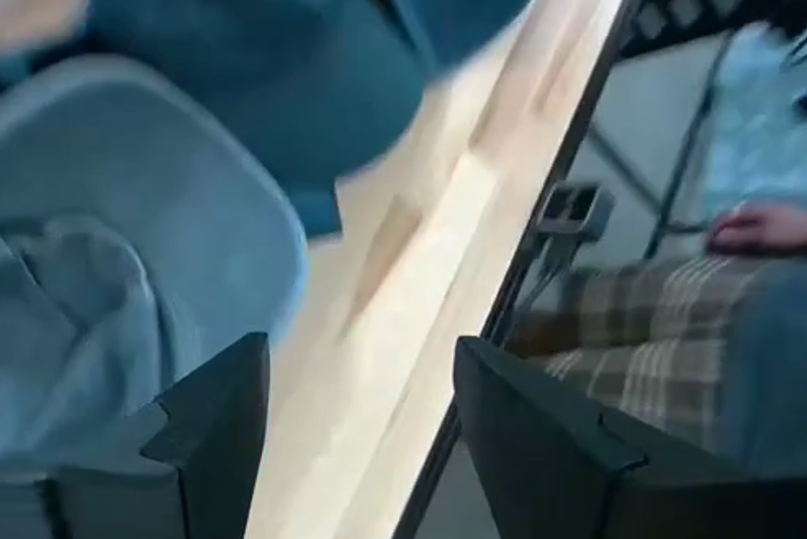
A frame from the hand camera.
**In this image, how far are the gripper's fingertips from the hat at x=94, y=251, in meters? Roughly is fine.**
0.21m

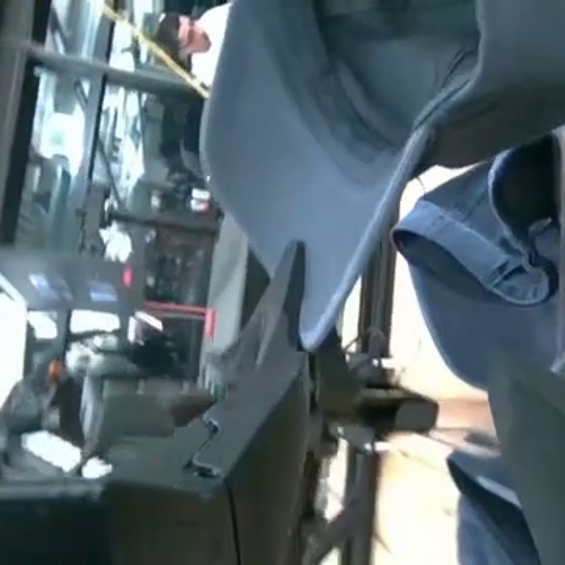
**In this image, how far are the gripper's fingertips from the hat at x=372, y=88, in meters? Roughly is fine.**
0.19m

